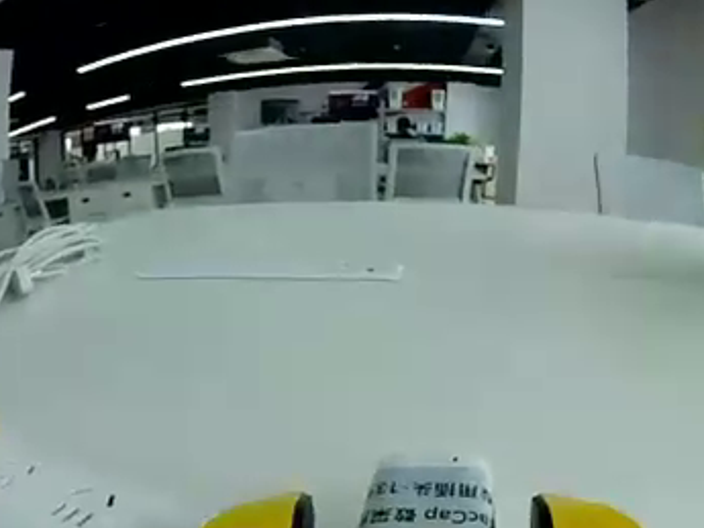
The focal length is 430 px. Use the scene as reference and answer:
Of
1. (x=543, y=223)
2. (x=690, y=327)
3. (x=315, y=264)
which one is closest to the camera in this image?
(x=690, y=327)

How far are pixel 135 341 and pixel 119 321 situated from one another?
5.4cm

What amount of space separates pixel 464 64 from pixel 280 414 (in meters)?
5.423

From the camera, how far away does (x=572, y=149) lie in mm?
2293

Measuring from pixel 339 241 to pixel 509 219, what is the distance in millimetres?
343

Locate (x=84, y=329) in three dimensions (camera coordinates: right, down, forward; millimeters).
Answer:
(-227, 46, 310)

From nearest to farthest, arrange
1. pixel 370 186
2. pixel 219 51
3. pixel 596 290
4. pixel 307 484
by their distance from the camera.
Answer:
pixel 307 484 < pixel 596 290 < pixel 370 186 < pixel 219 51

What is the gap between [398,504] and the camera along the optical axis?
0.299 feet

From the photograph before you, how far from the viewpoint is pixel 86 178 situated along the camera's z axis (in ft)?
13.379

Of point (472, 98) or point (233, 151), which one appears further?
point (472, 98)

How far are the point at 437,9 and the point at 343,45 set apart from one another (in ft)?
4.284

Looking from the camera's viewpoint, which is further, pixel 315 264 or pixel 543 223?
pixel 543 223

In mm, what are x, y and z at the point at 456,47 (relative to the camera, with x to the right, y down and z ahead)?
(1162, -2700, 4736)

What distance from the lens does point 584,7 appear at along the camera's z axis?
2.000 m

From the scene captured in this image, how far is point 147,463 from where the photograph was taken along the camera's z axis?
0.163 meters

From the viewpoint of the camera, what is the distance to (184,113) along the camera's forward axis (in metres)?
4.976

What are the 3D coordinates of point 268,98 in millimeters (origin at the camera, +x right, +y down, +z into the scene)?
(-1115, -2110, 5177)

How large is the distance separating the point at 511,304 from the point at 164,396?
266 mm

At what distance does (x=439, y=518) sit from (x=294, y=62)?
18.449ft

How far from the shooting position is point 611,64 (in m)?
2.072

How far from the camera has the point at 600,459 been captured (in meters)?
0.150

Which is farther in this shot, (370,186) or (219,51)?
(219,51)

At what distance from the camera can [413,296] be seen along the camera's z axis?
0.356 meters
